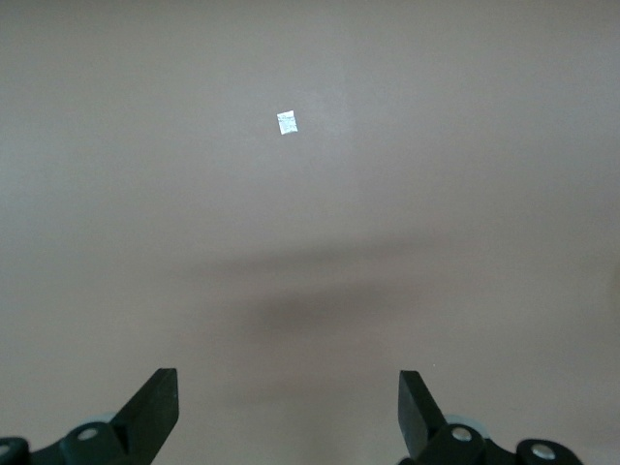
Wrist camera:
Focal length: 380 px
- What's the image-vertical offset of the small white scrap from the gripper's line in the wrist camera? Use a full sentence.
- From the hand camera's perspective, the small white scrap is offset from the gripper centerline by 7.6 inches up.
- Do I correct left or right to get aligned with the small white scrap? Use a full sentence.
- Relative to the gripper, the small white scrap is on the left.
- Quick check: fingertips to the small white scrap, along the approach axis, how far? Use a full sentence.
- The axial distance from the jaws to the small white scrap is 15.3 inches.
